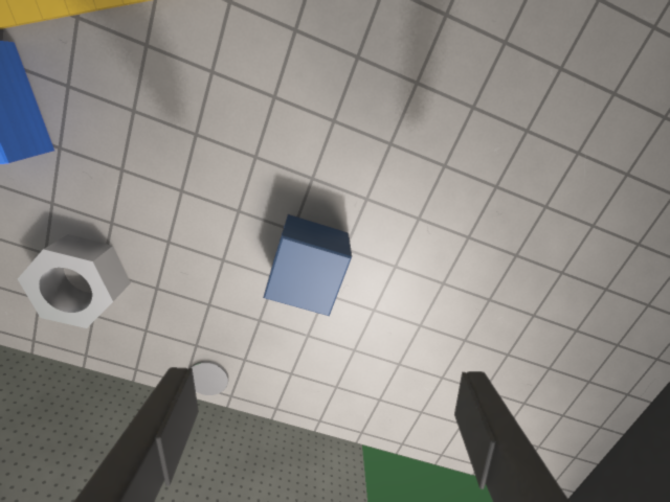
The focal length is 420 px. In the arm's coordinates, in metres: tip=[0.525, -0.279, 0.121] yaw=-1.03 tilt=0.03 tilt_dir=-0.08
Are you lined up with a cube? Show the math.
Cube: at (309, 266)
Going straight down, the gripper lands at: (326, 279)
Gap right in the picture ≈ -0.006 m
Gap up in the picture ≈ 0.005 m
Picture right, in the arm's axes = (cos(yaw), sin(yaw)) = (cos(-1.03), sin(-1.03)) = (0.515, -0.857)
Picture up, in the arm's axes = (-sin(yaw), cos(yaw)) = (0.857, 0.515)
Move = gap right × picture right + gap up × picture up = -0.006 × (0.515, -0.857) + 0.005 × (0.857, 0.515) = (0.001, 0.008) m
Target = tip + move = (0.525, -0.279) + (0.001, 0.008) = (0.526, -0.271) m
Length of the move = √(0.001² + 0.008²) = 0.008 m
Lined up (within 0.02 m)? 0.008 < 0.02, so yes
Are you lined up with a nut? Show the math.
Nut: at (63, 294)
Going straight down, the gripper lands at: (326, 279)
Gap right in the picture ≈ -0.112 m
Gap up in the picture ≈ -0.018 m
Picture right, in the arm's axes = (cos(yaw), sin(yaw)) = (cos(-1.03), sin(-1.03)) = (0.515, -0.857)
Picture up, in the arm's axes = (-sin(yaw), cos(yaw)) = (0.857, 0.515)
Move = gap right × picture right + gap up × picture up = -0.112 × (0.515, -0.857) + (-0.018) × (0.857, 0.515) = (-0.073, 0.087) m
Target = tip + move = (0.525, -0.279) + (-0.073, 0.087) = (0.452, -0.192) m
Length of the move = √((-0.073)² + 0.087²) = 0.114 m
Lined up (within 0.02 m)? 0.114 ≥ 0.02, so no
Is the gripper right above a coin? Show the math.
Coin: at (209, 378)
Going straight down, the gripper lands at: (326, 279)
Gap right in the picture ≈ -0.057 m
Gap up in the picture ≈ -0.067 m
Picture right, in the arm's axes = (cos(yaw), sin(yaw)) = (cos(-1.03), sin(-1.03)) = (0.515, -0.857)
Picture up, in the arm's axes = (-sin(yaw), cos(yaw)) = (0.857, 0.515)
Move = gap right × picture right + gap up × picture up = -0.057 × (0.515, -0.857) + (-0.067) × (0.857, 0.515) = (-0.087, 0.014) m
Target = tip + move = (0.525, -0.279) + (-0.087, 0.014) = (0.438, -0.265) m
Length of the move = √((-0.087)² + 0.014²) = 0.088 m
Lined up (within 0.02 m)? 0.088 ≥ 0.02, so no
